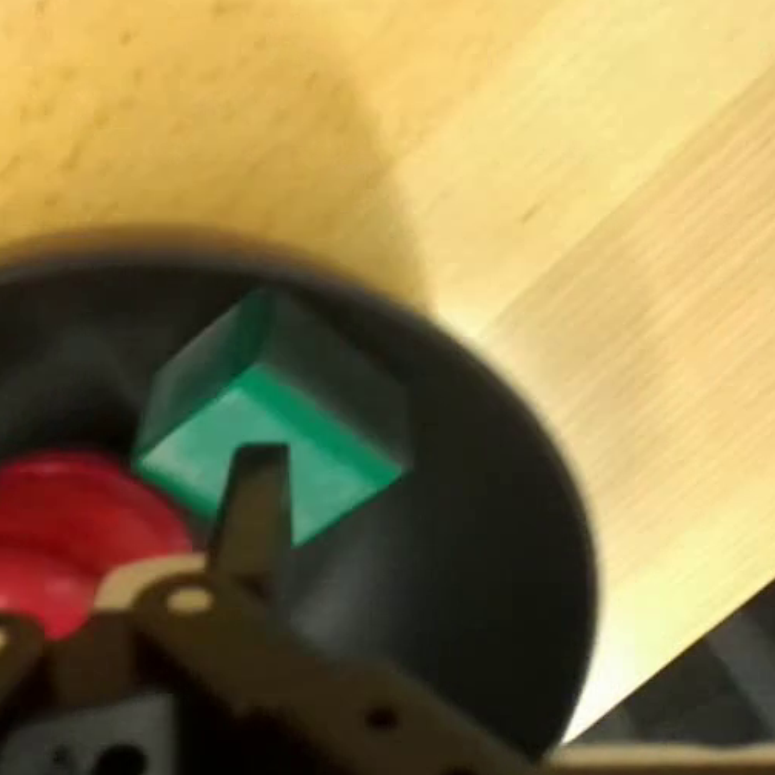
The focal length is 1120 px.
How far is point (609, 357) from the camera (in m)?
0.264
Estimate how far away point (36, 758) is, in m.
0.103
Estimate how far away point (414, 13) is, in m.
0.213
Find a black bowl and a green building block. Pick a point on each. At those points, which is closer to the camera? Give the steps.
Black bowl: at (489, 525), depth ≈ 23.0 cm
Green building block: at (236, 419), depth ≈ 19.9 cm
Compare the depths: 19.9 < 23.0
Closer: green building block
